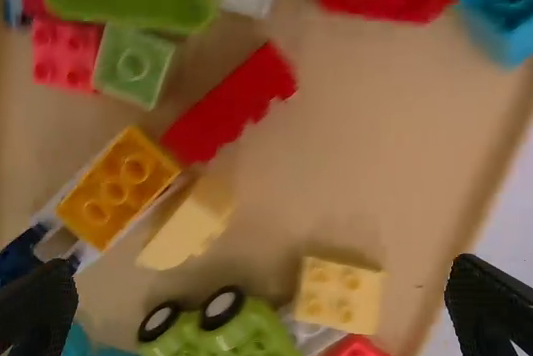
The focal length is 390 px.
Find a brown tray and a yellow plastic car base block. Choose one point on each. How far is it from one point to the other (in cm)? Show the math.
Brown tray: at (379, 167), depth ~ 20.7 cm
Yellow plastic car base block: at (134, 170), depth ~ 18.8 cm
Difference across the image ~ 12.4 cm
Depth difference = 20.7 - 18.8 = 1.9 cm
Distance = sqrt(difference across the image**2 + depth difference**2) = sqrt(12.4**2 + 1.9**2) = 12.5 cm
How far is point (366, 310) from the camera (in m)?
0.205
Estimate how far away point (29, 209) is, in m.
0.237
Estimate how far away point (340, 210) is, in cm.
21.7
